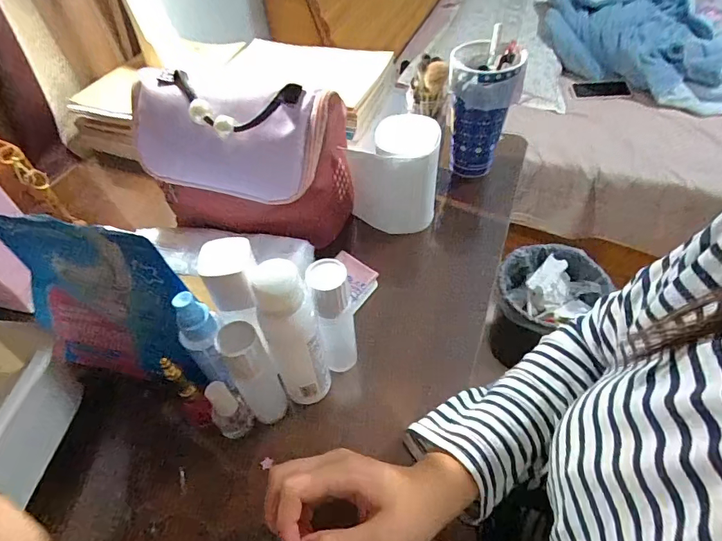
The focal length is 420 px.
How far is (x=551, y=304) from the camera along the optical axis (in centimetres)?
109.3

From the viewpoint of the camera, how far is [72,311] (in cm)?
40.7

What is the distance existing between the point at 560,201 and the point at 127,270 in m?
1.156

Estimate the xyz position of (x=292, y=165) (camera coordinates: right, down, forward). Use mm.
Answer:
(-73, -112, 446)

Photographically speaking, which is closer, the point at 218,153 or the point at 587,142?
the point at 218,153

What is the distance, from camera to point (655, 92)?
1238 millimetres

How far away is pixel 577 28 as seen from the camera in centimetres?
132.4

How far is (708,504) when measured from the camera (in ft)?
0.624

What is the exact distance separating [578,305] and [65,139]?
1.157 metres

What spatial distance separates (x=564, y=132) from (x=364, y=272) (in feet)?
3.214

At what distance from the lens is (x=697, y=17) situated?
4.613 feet

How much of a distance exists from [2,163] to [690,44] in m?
1.665

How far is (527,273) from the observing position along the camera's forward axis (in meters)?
1.145

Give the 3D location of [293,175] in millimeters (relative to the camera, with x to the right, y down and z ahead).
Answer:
(-73, -103, 451)

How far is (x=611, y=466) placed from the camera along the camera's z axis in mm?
254

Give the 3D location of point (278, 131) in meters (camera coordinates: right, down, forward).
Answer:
(-0.088, -0.147, 0.442)

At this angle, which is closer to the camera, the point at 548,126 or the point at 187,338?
the point at 187,338

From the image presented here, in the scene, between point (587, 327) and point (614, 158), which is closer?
point (587, 327)

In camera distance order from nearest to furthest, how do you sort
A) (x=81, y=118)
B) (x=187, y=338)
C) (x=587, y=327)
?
1. (x=187, y=338)
2. (x=587, y=327)
3. (x=81, y=118)

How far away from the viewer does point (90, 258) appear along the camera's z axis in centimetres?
35.5

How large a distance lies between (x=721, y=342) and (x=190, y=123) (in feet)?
1.543

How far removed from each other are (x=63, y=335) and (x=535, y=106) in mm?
1288

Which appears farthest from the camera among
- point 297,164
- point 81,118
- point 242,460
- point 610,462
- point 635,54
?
point 635,54
